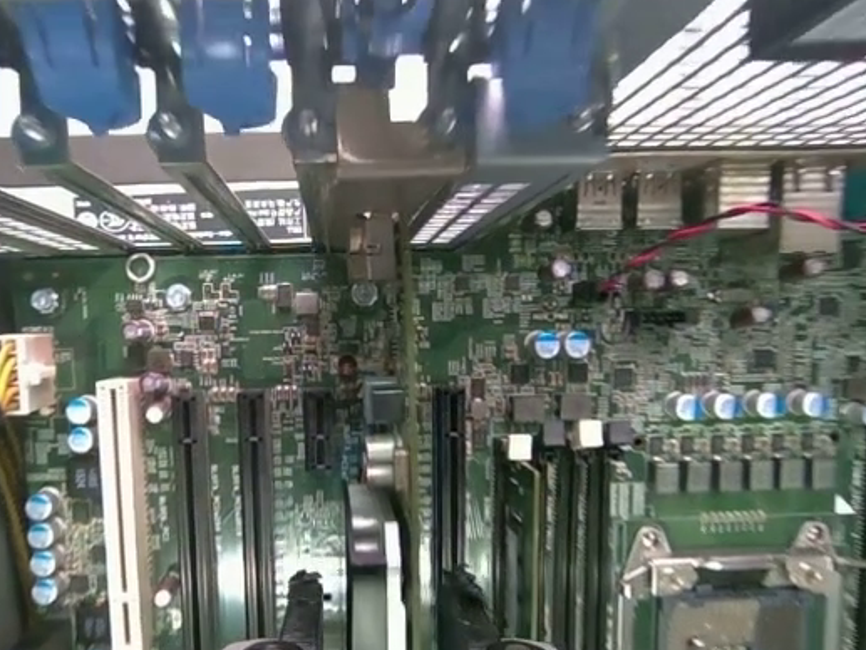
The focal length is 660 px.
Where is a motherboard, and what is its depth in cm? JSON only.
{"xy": [635, 458], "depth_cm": 21.4}
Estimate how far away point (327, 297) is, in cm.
20.7
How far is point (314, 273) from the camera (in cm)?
20.6
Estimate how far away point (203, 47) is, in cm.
8.3
